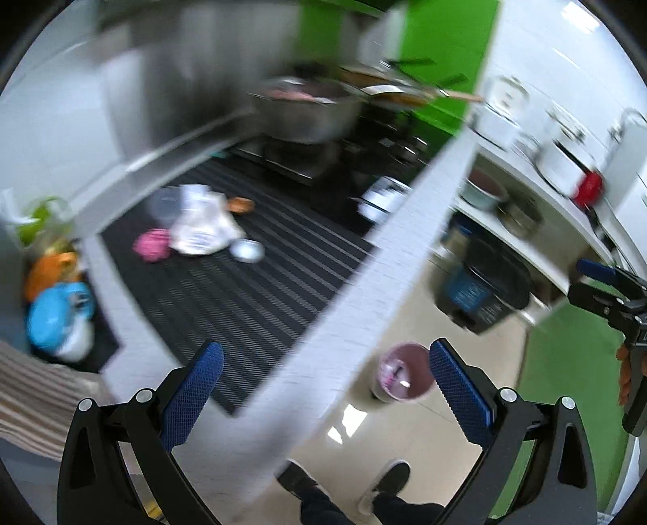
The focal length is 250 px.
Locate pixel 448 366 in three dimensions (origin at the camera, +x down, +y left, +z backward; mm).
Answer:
(38, -50, -86)

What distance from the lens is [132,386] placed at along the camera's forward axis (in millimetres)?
209

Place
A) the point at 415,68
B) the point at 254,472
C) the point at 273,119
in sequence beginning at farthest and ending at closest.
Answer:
the point at 415,68 → the point at 273,119 → the point at 254,472

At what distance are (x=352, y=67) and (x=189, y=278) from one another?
76.5 cm

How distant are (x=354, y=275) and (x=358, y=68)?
70.4 centimetres

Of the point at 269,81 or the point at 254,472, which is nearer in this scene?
the point at 254,472

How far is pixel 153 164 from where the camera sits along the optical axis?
404 millimetres

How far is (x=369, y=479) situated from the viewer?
72.9 centimetres

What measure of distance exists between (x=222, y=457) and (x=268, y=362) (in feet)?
0.400

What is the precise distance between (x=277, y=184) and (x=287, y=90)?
24.7cm

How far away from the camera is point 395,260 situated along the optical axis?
359 millimetres

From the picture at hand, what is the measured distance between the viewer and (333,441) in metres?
0.827

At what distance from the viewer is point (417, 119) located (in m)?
0.791

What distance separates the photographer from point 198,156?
0.491m

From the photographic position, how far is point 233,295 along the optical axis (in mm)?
297

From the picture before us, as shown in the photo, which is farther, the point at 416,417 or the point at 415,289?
the point at 415,289

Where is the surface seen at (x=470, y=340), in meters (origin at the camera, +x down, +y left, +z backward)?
(0.359, -0.772, -1.131)

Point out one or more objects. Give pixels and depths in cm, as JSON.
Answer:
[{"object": "pink scrap", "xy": [153, 244], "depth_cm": 29.9}, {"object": "small white cup", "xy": [248, 249], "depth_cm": 33.8}, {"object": "black ribbed mat", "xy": [243, 291], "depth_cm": 30.2}, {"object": "crumpled white bag", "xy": [200, 230], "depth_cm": 33.4}, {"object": "pink waste bin", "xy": [402, 372], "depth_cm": 90.7}]
